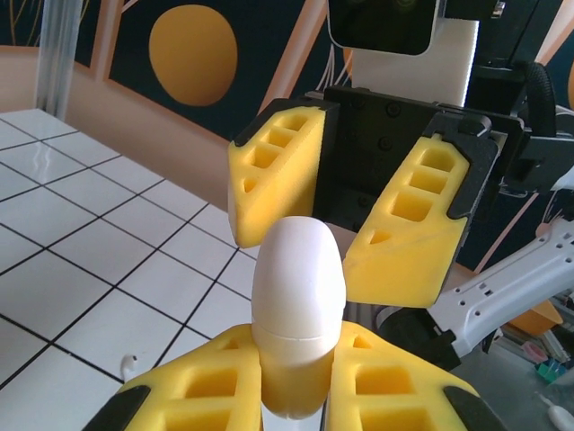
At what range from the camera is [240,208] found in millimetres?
114

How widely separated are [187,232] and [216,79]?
29.9cm

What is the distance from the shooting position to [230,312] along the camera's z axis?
493 millimetres

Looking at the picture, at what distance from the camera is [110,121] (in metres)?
0.75

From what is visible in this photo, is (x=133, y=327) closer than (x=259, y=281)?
No

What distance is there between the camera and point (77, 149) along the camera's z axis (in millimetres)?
651

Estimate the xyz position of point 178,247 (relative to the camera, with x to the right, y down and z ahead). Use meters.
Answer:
(-0.170, 0.051, 0.555)

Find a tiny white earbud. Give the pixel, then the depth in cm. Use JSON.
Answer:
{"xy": [131, 365], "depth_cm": 36.7}

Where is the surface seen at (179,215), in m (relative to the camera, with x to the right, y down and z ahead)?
(-0.190, 0.000, 0.626)

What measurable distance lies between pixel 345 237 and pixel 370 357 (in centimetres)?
68.5

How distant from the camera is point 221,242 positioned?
2.024 feet

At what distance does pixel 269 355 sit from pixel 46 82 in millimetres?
853

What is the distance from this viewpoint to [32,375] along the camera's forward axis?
32.2cm

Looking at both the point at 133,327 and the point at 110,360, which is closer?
the point at 110,360

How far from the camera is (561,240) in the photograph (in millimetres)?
389

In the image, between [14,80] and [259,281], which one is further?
[14,80]

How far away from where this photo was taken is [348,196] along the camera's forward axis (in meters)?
0.18

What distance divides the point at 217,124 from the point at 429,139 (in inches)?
24.89
